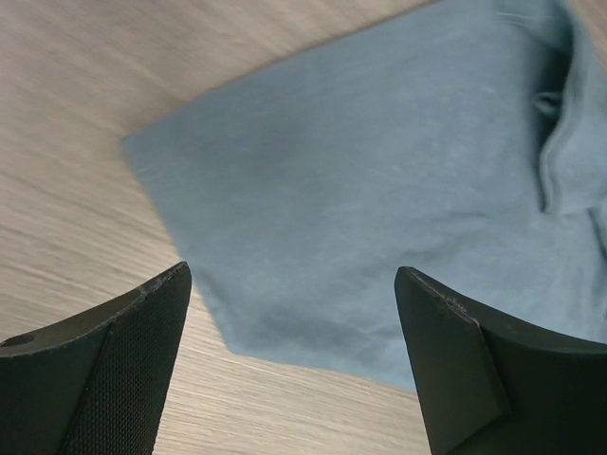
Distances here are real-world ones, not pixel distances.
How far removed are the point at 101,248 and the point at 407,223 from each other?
7.22 inches

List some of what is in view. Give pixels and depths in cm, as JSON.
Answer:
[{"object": "shirt", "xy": [380, 171], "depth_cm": 22.9}]

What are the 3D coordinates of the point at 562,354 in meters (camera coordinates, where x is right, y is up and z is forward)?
(0.041, -0.020, 0.058)

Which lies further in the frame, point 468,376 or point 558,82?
point 558,82

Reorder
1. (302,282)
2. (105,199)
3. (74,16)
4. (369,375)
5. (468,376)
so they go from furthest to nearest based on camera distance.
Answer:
1. (369,375)
2. (302,282)
3. (105,199)
4. (74,16)
5. (468,376)

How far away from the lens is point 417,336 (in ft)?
0.41

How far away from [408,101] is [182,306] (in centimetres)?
17.0

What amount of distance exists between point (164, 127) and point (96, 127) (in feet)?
0.10

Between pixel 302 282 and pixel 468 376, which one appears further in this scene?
pixel 302 282

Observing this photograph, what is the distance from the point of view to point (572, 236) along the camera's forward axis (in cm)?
29.8

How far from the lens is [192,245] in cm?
20.8

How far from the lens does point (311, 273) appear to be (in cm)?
23.7

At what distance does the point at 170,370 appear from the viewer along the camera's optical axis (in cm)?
12.5

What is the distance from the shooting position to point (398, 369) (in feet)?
0.95

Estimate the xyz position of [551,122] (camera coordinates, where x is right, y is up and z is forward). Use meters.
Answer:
(0.173, 0.075, 0.257)

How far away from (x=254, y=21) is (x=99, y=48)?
2.87 inches

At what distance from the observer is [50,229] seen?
0.601 feet

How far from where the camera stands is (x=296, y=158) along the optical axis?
0.690 ft
